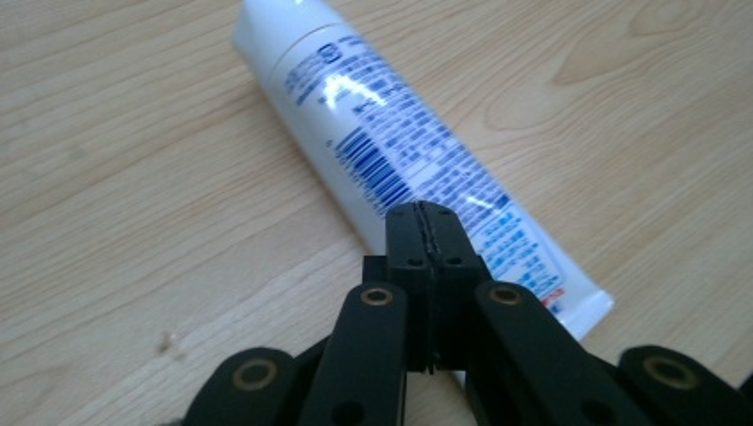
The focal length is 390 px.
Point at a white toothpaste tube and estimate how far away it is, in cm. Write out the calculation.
Position in the image: (388, 155)
Endpoints: (354, 225), (451, 133)
Apparent size = √((451 - 354)² + (225 - 133)²) = 134 px
Actual size ≈ 4.3 cm
Depth = focal length · actual size / apparent size = 390 · 4.3 / 134 = 12.5 cm
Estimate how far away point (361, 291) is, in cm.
7.3
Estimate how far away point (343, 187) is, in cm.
12.3
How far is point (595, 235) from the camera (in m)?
0.149
